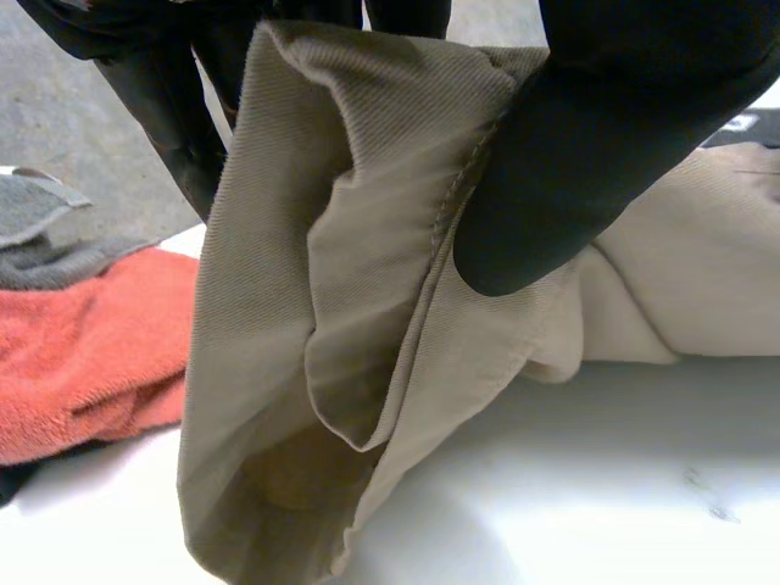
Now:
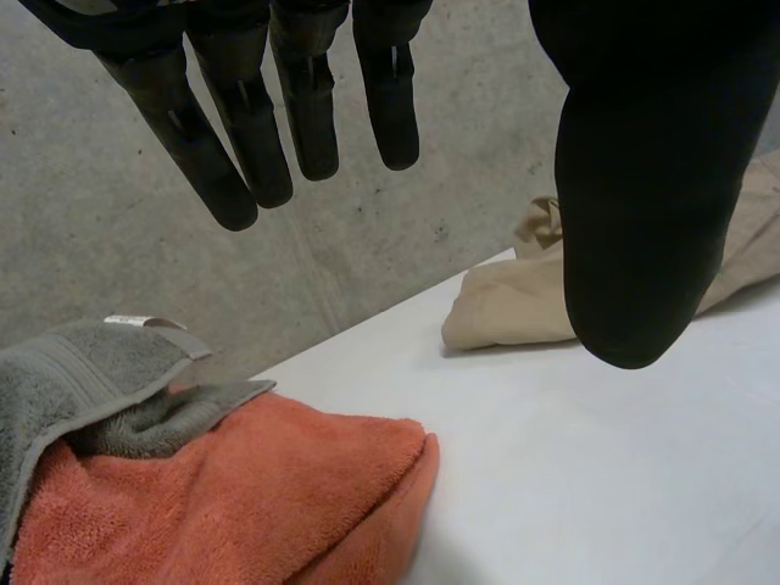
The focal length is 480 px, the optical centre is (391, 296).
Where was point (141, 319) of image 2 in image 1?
[9, 168]
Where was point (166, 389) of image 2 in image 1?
[46, 235]
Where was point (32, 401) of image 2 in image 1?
out of view
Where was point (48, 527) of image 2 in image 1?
out of view
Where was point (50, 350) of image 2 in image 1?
out of view
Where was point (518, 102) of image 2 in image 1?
out of view
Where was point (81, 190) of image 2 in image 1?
out of view
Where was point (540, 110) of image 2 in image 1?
out of view
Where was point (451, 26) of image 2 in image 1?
out of view
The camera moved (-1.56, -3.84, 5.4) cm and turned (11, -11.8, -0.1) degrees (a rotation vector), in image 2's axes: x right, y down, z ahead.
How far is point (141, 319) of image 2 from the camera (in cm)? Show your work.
Match in image 1: (9, 168)
Lens distortion: small
With the camera's turn undone = (9, 168) rotated by (-11, 11.8, 0.1) degrees = (158, 272)
Shift in y = 272 − 319 = -47 px
Pixels from centre = 272 − 296 = -24 px
Depth = (focal length × move down − pixels from centre × move ahead) ÷ shift = (480 × (-3.84) − (-24) × 5.4) ÷ (-47) = (-1843.2 − (-129.6)) ÷ (-47) = -1713.6 ÷ (-47) = 36.5 cm
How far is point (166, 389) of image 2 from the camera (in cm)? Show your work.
Match in image 1: (46, 235)
Lens distortion: small
With the camera's turn undone = (46, 235) rotated by (-11, 11.8, 0.1) degrees = (180, 329)
Shift in y = 329 − 389 = -60 px
Pixels from centre = 329 − 296 = 33 px
Depth = (focal length × move down − pixels from centre × move ahead) ÷ shift = (480 × (-3.84) − 33 × 5.4) ÷ (-60) = (-1843.2 − 178.2) ÷ (-60) = -2021.4 ÷ (-60) = 33.7 cm
